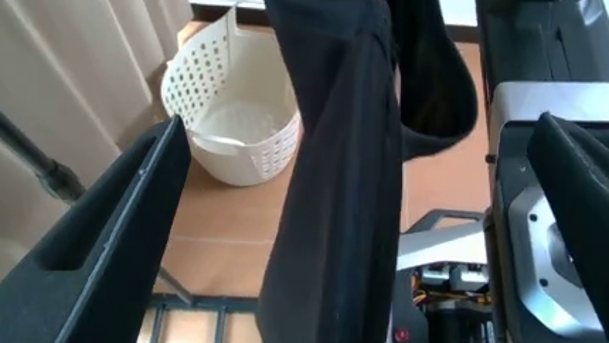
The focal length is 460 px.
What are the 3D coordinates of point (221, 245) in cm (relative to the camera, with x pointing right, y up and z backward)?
(-23.9, -21.5, -134.8)

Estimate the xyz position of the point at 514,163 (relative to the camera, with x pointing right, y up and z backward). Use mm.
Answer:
(225, 8, -475)

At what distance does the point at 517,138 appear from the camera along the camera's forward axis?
0.47 meters

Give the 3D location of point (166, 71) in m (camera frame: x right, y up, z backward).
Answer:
(-0.363, 0.264, -1.210)

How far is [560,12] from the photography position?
0.51 m

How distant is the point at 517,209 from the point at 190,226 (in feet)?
3.57

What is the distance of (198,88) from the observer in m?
1.37

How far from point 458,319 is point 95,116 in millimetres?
919

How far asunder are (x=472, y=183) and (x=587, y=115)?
1.00 m

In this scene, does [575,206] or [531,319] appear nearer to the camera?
[575,206]

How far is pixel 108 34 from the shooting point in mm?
987

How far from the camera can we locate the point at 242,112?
150.6cm

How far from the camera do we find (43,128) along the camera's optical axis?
0.86m

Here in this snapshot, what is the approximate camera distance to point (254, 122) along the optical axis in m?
1.50

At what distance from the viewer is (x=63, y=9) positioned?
84.0 cm

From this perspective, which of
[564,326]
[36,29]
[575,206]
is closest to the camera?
[575,206]

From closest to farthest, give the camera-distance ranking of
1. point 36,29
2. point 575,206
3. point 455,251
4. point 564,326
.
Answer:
point 575,206 < point 564,326 < point 36,29 < point 455,251

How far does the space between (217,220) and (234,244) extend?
0.306 feet

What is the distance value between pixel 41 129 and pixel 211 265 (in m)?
0.62

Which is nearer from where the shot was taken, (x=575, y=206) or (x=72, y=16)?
(x=575, y=206)

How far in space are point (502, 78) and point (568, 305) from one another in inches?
9.63

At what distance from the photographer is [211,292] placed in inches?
50.69

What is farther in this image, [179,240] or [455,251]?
[179,240]
